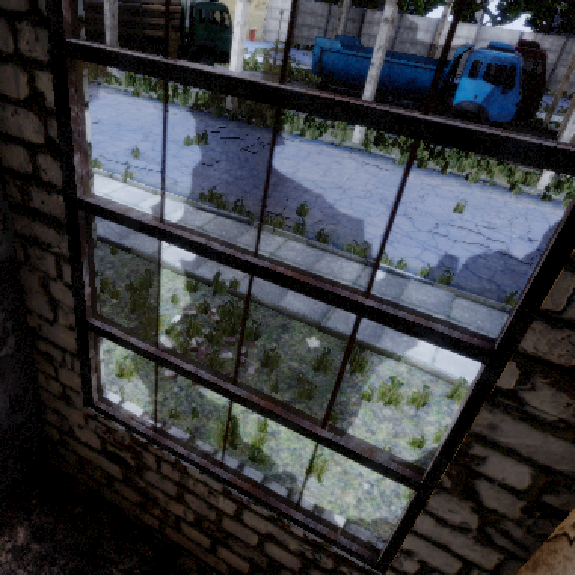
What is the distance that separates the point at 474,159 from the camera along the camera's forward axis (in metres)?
21.1

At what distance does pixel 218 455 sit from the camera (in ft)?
13.7

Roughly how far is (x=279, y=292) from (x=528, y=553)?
7.38 metres

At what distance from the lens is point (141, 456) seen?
4261 mm

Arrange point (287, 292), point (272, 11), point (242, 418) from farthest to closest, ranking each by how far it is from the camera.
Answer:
point (272, 11) > point (287, 292) > point (242, 418)

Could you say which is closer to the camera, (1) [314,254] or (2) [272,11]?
(1) [314,254]

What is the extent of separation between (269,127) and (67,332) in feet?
59.3

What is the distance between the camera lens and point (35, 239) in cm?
355

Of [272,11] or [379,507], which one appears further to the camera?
[272,11]

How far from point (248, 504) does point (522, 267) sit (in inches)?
437

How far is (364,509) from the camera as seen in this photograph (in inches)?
240

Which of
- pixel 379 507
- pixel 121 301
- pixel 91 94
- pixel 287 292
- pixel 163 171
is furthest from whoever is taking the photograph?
pixel 91 94

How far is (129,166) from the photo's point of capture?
13246 millimetres

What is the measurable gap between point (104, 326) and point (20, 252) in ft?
3.01

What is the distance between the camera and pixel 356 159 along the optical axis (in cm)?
1860

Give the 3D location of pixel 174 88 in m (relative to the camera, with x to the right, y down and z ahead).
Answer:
(-5.40, -9.30, 22.50)

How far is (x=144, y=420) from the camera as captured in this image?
424 centimetres

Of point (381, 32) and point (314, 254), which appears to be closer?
point (314, 254)

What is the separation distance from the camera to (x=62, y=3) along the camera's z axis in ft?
8.61

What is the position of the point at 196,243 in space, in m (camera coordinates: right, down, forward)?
(-0.57, -0.27, 2.97)

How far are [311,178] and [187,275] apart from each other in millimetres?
7634

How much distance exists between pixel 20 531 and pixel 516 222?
1510cm

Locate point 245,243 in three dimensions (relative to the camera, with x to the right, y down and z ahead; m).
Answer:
(-1.06, -1.04, 11.55)
